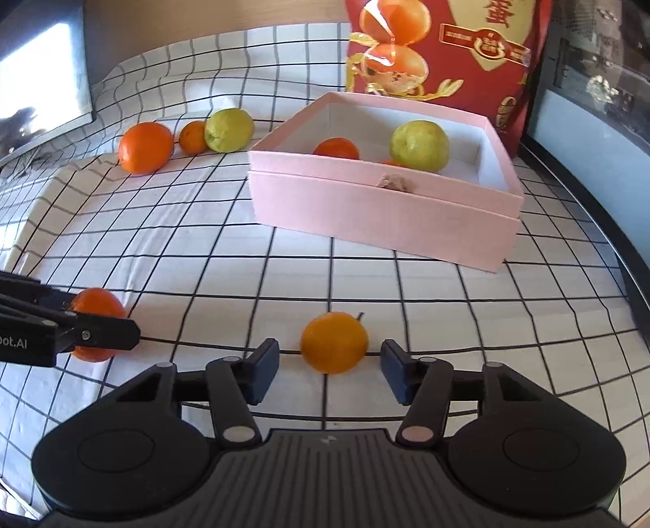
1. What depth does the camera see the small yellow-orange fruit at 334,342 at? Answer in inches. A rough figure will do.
6 inches
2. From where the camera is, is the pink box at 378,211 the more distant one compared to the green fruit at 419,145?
nope
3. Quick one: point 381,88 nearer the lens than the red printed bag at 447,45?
nope
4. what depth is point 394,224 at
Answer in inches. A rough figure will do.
8 inches
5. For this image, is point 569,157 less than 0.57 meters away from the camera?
yep
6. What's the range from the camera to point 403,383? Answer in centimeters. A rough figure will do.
10 centimeters
